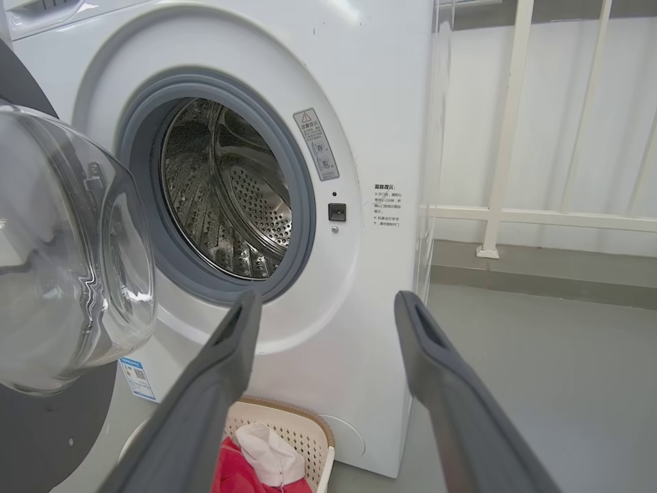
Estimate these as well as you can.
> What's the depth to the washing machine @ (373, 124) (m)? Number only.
0.355
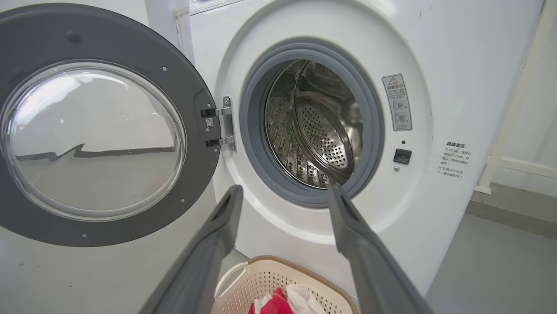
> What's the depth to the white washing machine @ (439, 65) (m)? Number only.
0.253
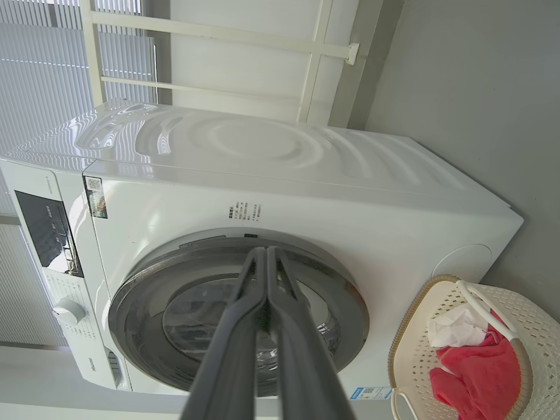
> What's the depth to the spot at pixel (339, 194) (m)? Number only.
0.453
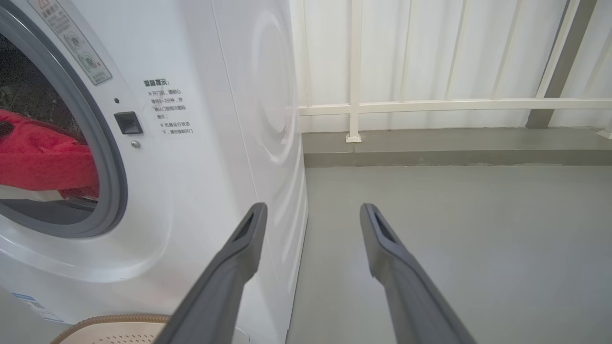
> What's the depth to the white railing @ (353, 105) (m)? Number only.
1.059
